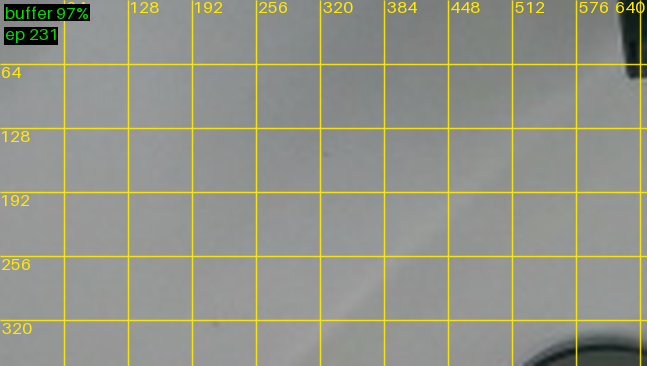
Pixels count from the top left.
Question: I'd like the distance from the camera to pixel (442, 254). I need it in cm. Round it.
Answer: About 16 cm

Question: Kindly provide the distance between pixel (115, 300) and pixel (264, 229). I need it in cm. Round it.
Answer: About 4 cm

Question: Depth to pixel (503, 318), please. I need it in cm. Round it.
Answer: About 17 cm

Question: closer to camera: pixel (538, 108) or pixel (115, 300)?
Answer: Pixel (538, 108)

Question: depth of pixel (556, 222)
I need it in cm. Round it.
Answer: About 16 cm

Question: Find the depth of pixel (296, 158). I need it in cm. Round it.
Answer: About 15 cm

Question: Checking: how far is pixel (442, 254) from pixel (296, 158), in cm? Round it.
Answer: About 4 cm

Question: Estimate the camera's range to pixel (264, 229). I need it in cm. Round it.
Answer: About 16 cm

